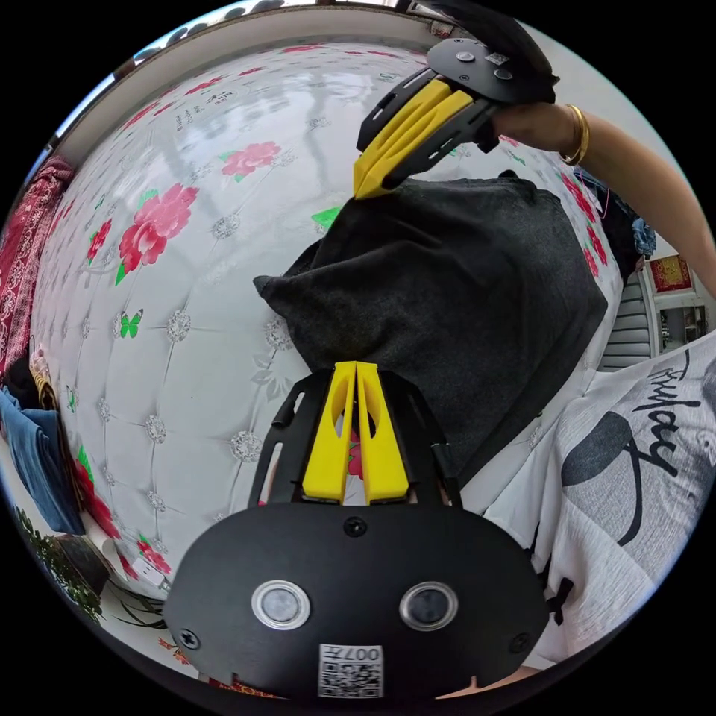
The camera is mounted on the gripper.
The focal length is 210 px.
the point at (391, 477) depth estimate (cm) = 6.4
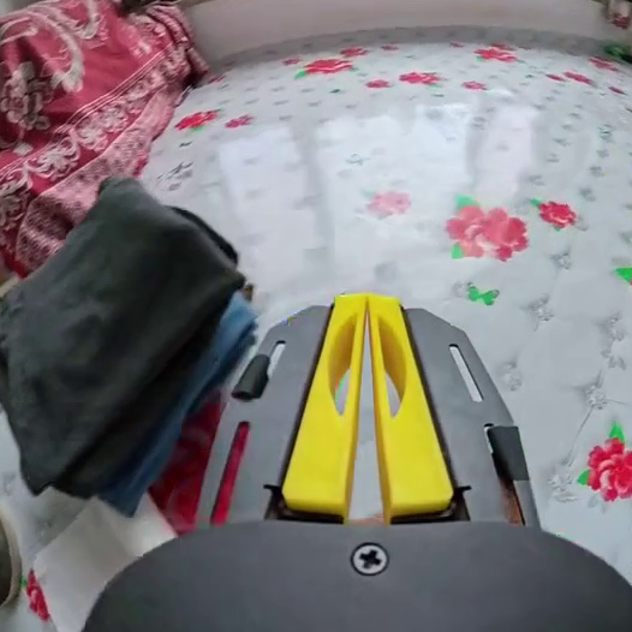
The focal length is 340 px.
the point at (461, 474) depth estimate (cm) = 6.3
